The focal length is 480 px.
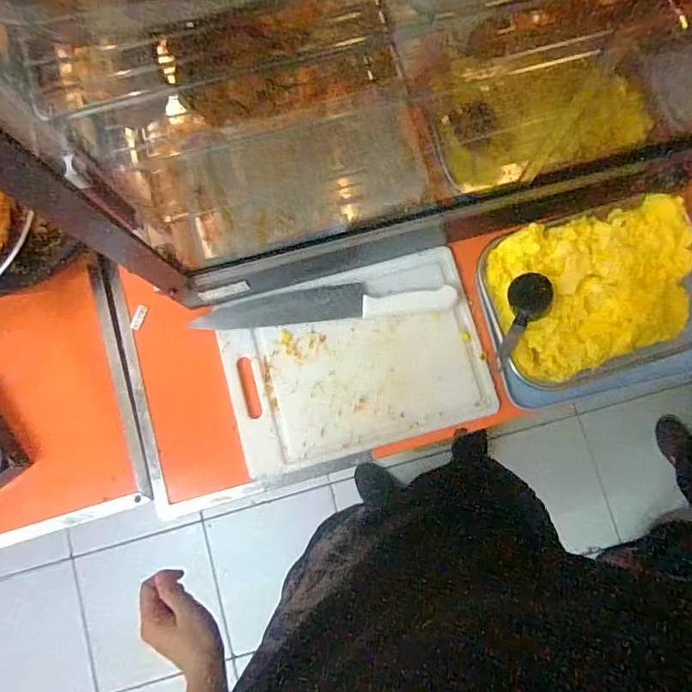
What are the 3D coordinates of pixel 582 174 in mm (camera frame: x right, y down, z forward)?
(307, -222, 613)

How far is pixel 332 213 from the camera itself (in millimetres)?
630

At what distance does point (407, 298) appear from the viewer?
2.184 feet

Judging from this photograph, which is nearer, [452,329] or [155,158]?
[155,158]

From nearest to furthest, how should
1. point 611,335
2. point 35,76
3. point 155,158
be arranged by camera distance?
point 35,76 < point 155,158 < point 611,335

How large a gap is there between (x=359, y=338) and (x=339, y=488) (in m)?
0.204

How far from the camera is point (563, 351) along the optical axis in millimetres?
605

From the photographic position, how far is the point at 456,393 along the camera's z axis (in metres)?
0.657

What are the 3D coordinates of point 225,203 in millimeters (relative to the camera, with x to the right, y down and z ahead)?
(-144, -171, 585)

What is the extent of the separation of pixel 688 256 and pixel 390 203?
40.0 centimetres

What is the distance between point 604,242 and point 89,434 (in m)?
0.884

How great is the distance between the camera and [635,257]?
2.016 feet

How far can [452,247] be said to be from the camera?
682 millimetres

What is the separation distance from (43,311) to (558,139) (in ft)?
2.554

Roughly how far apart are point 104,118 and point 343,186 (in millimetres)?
276

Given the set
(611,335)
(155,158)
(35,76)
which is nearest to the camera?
(35,76)

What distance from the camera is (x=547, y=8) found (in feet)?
1.718

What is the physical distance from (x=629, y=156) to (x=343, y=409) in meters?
0.494

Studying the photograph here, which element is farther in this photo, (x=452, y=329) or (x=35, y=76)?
(x=452, y=329)

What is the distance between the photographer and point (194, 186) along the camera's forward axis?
0.558 metres

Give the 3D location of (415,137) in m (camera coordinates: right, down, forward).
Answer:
(0.088, -0.265, 0.609)

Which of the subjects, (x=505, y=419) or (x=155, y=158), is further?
(x=505, y=419)

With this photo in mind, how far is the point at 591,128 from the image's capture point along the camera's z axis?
1.934 ft
